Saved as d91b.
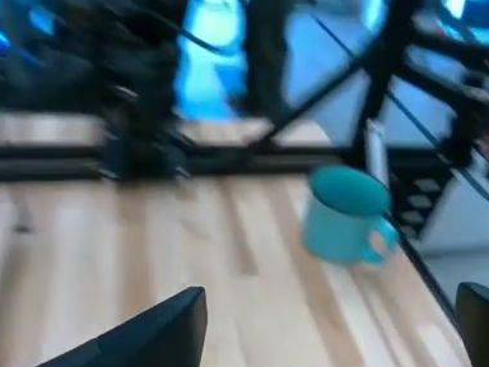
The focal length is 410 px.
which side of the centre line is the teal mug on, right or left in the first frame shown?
right
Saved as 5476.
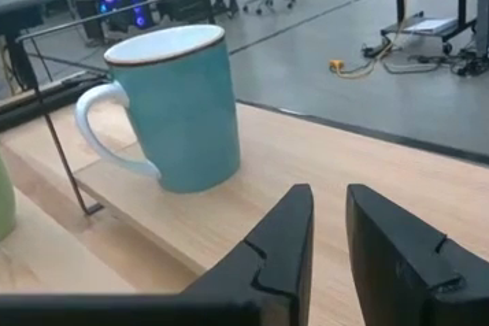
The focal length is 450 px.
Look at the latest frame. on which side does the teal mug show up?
left
